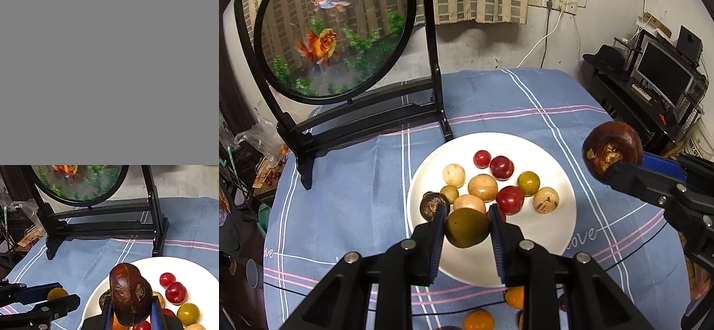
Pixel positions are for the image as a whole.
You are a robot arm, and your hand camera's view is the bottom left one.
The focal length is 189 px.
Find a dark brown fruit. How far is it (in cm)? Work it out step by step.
Pixel: (130, 299)
Edges: (125, 263), (137, 324)
Size in pixels = sqrt((137 - 125)^2 + (324 - 263)^2) = 62 px
Real size: about 3.9 cm
Depth = focal length * real size / size in pixels = 189 * 3.9 / 62 = 11.9 cm
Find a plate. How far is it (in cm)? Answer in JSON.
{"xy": [215, 296], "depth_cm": 29.6}
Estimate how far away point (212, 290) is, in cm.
30.6
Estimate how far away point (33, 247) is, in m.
0.612
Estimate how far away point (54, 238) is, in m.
0.573
